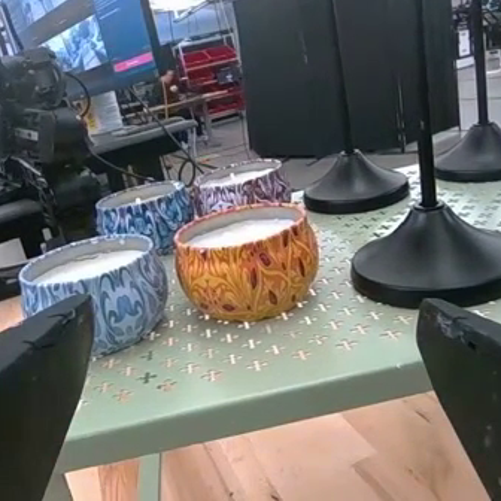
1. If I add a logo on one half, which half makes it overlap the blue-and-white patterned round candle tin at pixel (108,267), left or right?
left
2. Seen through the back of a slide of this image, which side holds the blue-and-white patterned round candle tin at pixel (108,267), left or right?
right
